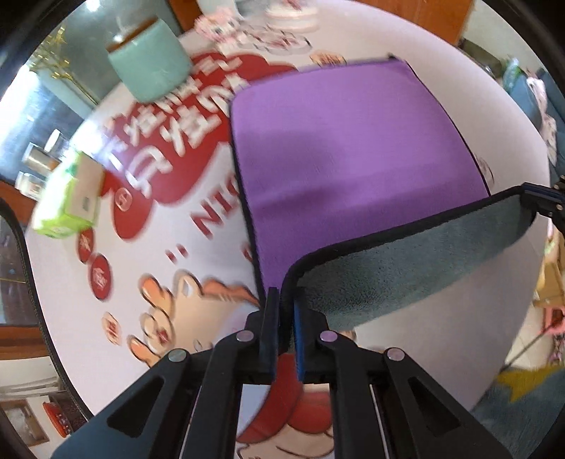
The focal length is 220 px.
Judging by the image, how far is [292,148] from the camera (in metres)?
0.202

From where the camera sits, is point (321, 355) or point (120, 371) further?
point (120, 371)

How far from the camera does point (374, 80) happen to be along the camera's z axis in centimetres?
21.3

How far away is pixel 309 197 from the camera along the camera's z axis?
19.1 centimetres

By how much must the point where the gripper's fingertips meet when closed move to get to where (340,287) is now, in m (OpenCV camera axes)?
(0.036, -0.006, -0.006)

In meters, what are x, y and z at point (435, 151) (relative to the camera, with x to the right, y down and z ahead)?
(0.177, -0.101, 0.187)

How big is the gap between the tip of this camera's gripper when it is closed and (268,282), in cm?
5.1

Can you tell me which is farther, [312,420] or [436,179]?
[436,179]

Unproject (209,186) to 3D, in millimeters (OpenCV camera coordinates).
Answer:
(-73, -54, 209)

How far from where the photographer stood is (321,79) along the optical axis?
22.0cm

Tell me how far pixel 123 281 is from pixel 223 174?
16.9 cm

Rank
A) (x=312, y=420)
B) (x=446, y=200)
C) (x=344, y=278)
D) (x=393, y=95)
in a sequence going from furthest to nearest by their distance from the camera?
(x=393, y=95) → (x=446, y=200) → (x=312, y=420) → (x=344, y=278)

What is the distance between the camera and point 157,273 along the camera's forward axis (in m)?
0.198

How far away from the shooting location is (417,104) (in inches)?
7.90

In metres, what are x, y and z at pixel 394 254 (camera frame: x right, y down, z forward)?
(0.073, 0.010, 0.128)

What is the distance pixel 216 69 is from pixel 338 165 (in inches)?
10.22

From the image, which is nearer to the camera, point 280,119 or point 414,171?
point 414,171

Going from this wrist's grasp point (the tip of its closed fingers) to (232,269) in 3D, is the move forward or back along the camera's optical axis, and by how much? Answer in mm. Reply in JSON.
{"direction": "forward", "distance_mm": 60}

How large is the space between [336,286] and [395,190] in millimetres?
123

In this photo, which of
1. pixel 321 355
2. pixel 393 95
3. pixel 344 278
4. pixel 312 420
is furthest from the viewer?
pixel 393 95

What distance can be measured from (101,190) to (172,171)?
0.461 feet

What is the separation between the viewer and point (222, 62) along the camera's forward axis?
0.258 meters

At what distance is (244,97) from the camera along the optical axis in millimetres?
225

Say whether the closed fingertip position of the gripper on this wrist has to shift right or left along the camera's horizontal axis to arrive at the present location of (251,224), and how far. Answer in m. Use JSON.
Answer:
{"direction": "left", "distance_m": 0.026}

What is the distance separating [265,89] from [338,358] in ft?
0.926

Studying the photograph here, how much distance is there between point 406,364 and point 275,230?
0.149 meters

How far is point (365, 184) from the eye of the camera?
0.188 metres
